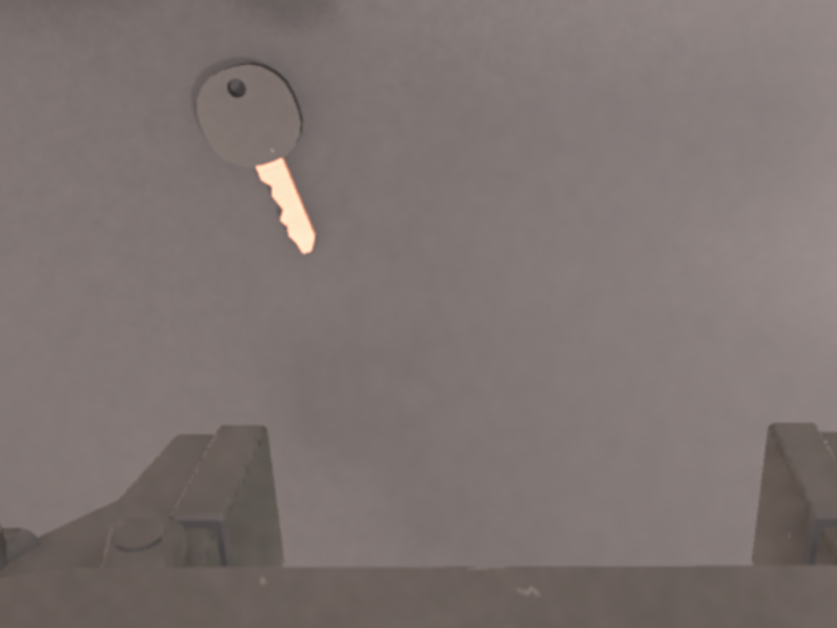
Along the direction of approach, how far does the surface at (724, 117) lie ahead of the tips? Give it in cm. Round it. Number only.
12
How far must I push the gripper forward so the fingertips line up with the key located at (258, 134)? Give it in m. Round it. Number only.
0.12
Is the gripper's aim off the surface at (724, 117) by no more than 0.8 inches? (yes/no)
no
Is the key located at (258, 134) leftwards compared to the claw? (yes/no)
yes
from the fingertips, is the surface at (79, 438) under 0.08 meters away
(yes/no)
no
